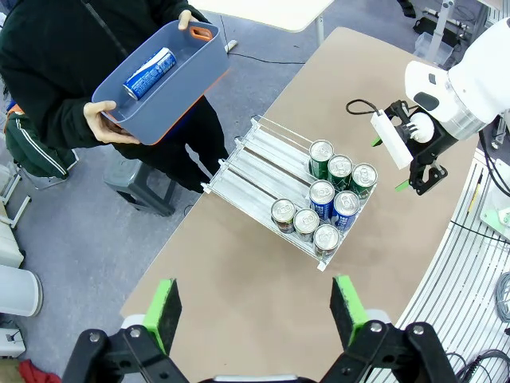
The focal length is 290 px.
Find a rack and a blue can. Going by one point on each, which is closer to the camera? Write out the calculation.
Rack: pixel (264, 171), depth ≈ 75.1 cm
Blue can: pixel (321, 189), depth ≈ 56.1 cm
Compare the depths: 56.1 < 75.1
Answer: blue can
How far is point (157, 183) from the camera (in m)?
1.75
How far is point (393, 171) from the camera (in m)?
0.68
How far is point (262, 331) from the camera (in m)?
0.62
